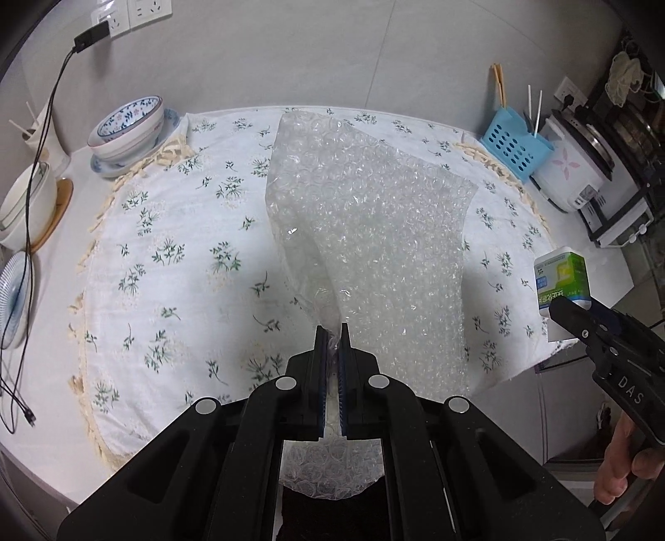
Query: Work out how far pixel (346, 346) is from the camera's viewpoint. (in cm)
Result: Close to 9.1 centimeters.
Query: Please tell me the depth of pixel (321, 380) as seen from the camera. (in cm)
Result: Its depth is about 7.8 centimeters.
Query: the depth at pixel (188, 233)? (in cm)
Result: Depth: 28.2 centimeters.
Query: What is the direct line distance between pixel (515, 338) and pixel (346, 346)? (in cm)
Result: About 32.9 centimeters.
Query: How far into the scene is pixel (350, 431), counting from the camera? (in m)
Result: The camera is 0.063 meters from pixel (350, 431).
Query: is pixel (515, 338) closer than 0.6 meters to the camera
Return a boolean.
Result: true
